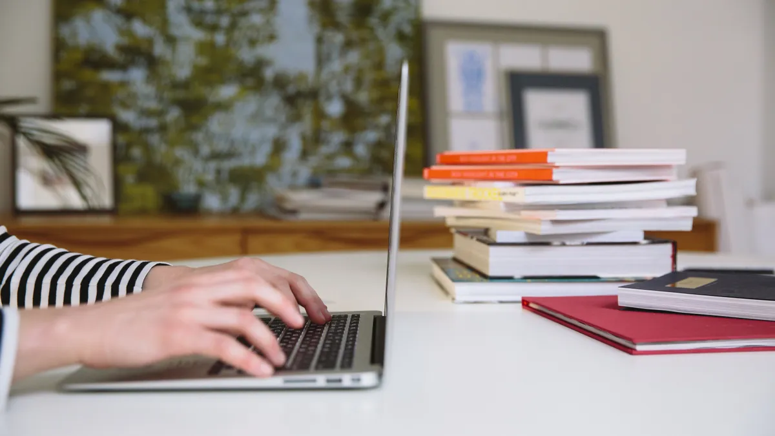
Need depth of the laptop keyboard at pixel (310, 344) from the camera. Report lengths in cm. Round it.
From where the picture was taken, the laptop keyboard at pixel (310, 344) is about 75 cm away.
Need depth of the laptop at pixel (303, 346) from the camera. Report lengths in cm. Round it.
From where the picture was taken, the laptop at pixel (303, 346) is about 74 cm away.
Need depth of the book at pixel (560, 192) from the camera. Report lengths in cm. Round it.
From where the picture was taken, the book at pixel (560, 192) is about 95 cm away.
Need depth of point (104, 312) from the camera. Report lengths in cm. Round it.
From where the picture was taken, point (104, 312) is about 67 cm away.
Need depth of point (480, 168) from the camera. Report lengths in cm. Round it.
From where the picture was taken, point (480, 168) is about 103 cm away.
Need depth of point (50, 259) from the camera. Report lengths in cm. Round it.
From where the picture was taken, point (50, 259) is about 88 cm away.
